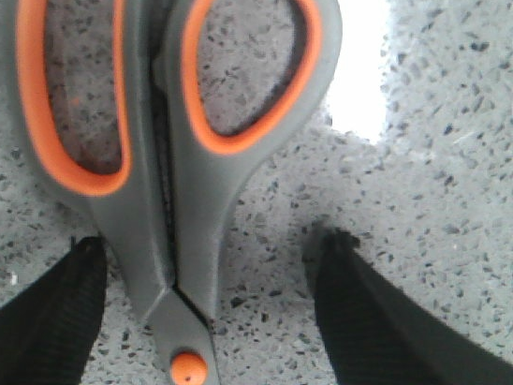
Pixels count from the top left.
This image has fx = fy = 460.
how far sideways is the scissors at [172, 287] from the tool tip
left by 1.1 centimetres
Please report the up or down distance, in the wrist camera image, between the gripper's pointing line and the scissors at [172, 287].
down by 0.8 centimetres
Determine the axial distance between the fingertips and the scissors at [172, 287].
0.5 centimetres
